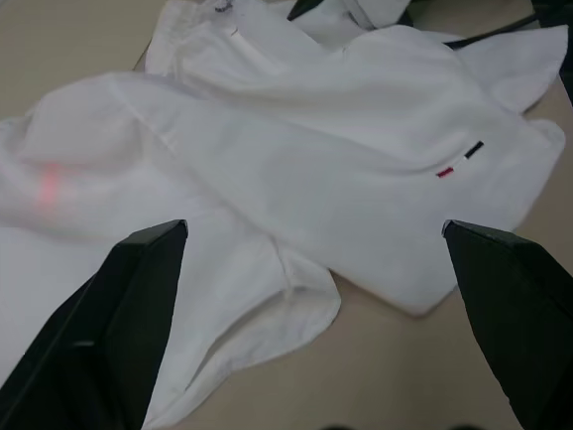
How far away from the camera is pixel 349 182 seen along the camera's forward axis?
8.93 inches

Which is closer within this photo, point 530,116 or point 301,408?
point 301,408

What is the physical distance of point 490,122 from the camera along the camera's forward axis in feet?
0.75

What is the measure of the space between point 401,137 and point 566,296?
187 millimetres

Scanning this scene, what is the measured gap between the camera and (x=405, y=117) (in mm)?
243

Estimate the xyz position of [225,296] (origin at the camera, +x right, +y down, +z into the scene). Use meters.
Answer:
(-0.032, 0.042, 0.201)

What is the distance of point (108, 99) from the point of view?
0.27 m

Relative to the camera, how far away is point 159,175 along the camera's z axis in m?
0.26

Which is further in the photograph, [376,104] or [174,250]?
[376,104]

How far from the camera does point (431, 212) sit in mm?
215

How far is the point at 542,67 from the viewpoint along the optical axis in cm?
26.0

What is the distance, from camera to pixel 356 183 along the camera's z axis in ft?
0.74

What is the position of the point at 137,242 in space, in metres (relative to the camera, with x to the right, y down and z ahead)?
(-0.030, 0.006, 0.078)

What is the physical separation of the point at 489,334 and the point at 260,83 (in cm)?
23.3

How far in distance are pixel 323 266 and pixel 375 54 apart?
15.3 cm

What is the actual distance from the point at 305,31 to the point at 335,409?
0.29 meters

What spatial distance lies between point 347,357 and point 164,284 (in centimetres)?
12.3

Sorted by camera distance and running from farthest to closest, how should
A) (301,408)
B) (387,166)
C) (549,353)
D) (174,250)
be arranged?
(387,166) > (301,408) > (174,250) > (549,353)

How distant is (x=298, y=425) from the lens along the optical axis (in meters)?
0.17

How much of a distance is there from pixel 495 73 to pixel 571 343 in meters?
0.26

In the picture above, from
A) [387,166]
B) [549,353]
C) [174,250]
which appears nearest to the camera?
[549,353]

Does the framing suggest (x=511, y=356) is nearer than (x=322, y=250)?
Yes

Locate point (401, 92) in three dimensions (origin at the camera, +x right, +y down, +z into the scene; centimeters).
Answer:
(7.3, -7.7, 24.7)
